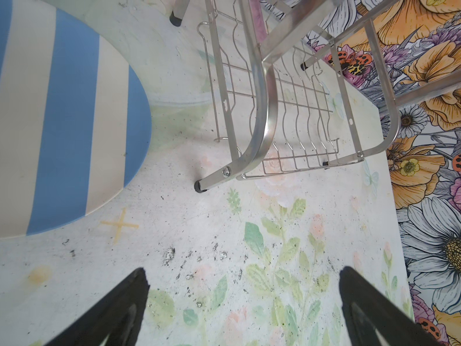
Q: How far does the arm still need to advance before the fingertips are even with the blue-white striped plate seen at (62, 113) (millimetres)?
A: 127 millimetres
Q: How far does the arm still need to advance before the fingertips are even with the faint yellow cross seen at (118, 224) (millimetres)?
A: 90 millimetres
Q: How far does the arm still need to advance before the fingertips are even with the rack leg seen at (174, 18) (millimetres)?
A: 274 millimetres
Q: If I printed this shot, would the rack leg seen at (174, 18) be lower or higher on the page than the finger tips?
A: Higher
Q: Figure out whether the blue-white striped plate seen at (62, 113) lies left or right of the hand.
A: Left
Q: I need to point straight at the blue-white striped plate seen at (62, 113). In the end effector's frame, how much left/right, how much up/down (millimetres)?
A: Left 174 millimetres, then up 48 millimetres
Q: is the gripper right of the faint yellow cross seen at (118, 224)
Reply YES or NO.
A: YES
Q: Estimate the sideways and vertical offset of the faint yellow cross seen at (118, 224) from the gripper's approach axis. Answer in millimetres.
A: Left 127 millimetres, then down 48 millimetres
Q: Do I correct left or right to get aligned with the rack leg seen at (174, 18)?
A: Left
